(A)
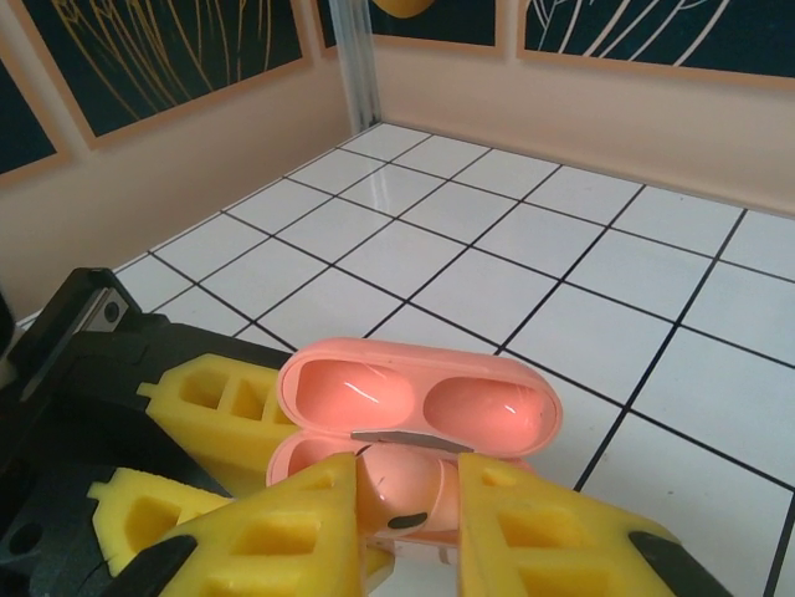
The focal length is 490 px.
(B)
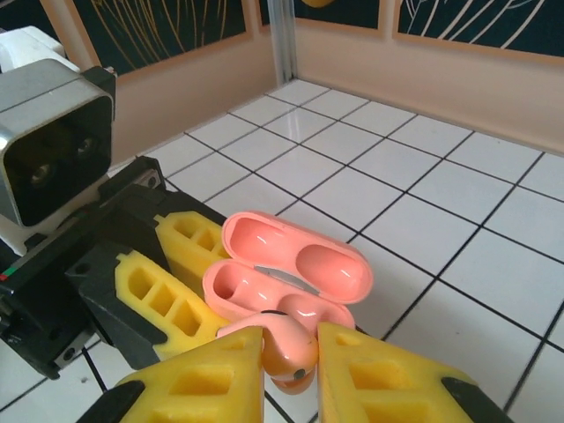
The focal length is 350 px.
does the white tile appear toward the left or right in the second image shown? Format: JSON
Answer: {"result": "right"}
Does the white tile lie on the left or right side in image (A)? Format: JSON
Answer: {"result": "right"}
